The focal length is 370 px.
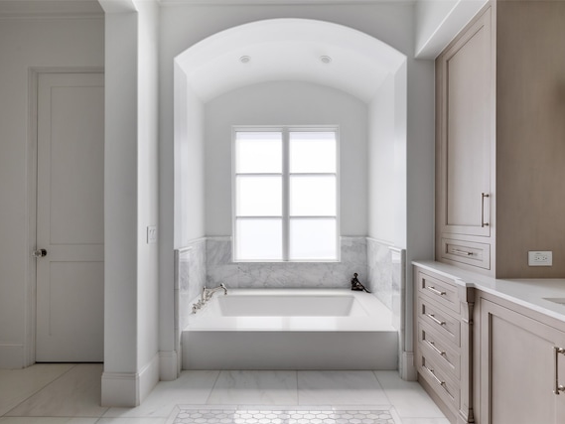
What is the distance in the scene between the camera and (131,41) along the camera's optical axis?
233 cm

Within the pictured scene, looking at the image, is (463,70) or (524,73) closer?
(524,73)

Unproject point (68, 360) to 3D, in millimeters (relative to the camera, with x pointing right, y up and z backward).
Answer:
(-1675, -1165, -2915)

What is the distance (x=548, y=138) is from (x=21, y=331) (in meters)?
3.78

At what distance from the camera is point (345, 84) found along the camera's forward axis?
3812 millimetres

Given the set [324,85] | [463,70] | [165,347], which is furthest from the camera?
[324,85]

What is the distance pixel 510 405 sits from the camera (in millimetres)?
1517

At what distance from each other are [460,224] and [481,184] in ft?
1.09

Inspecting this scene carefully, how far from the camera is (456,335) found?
6.40ft

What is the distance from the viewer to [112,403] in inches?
90.5

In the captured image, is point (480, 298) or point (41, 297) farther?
point (41, 297)

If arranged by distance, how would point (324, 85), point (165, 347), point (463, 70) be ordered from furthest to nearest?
point (324, 85)
point (165, 347)
point (463, 70)

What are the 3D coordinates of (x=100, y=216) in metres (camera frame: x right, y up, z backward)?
(-1.41, -0.04, -2.89)

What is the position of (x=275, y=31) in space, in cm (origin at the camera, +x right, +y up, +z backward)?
(-5, 138, -280)

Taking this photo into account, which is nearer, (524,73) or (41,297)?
(524,73)

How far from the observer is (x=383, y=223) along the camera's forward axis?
11.1 ft

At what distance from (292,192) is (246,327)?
176 centimetres

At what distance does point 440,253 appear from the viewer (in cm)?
254

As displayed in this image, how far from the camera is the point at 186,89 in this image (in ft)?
9.88

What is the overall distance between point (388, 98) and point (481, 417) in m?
2.48

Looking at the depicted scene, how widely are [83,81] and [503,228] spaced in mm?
3082

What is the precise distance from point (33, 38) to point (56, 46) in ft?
0.63

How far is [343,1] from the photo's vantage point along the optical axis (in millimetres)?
2600
